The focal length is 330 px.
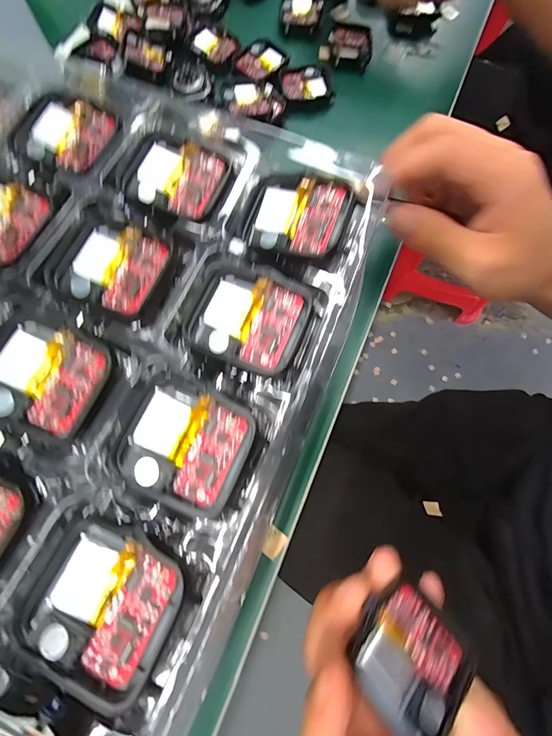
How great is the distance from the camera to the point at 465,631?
275 mm

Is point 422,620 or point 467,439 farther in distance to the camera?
point 467,439

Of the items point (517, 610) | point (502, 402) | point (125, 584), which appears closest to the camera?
point (125, 584)

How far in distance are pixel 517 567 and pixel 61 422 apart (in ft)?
1.17

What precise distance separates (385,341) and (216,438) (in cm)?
95.3

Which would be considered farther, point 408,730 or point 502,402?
point 502,402

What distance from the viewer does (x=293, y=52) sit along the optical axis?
0.29 metres

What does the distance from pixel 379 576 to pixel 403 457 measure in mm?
235

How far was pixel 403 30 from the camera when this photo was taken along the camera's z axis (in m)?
0.31

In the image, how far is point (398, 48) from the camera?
1.017ft

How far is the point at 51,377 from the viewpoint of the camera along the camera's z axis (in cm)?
11.7

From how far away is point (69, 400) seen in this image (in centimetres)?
11.5

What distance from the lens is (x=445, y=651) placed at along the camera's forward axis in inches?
4.85

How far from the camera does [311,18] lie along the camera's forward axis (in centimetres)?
29.8

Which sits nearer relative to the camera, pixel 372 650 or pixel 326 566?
pixel 372 650

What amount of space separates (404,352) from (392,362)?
50 mm

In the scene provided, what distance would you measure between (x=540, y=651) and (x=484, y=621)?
1.44 inches

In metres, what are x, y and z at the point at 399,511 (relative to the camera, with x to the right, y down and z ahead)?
(0.123, 0.144, 0.334)

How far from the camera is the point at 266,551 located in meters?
0.20

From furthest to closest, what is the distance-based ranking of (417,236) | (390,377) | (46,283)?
(390,377) → (417,236) → (46,283)

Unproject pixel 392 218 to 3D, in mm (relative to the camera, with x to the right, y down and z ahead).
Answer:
(69, -88, 197)

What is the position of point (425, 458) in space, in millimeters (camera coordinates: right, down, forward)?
(154, 92, 343)

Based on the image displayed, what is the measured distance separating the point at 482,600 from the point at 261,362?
0.31 m
